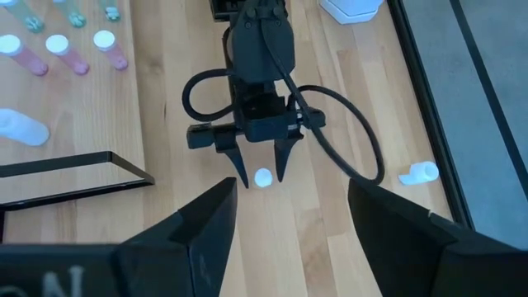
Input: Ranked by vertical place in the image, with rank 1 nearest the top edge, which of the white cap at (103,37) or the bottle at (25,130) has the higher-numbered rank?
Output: the bottle
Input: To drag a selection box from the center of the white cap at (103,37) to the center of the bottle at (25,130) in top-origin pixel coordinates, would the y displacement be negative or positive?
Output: positive
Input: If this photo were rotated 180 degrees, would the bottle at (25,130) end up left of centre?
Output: no
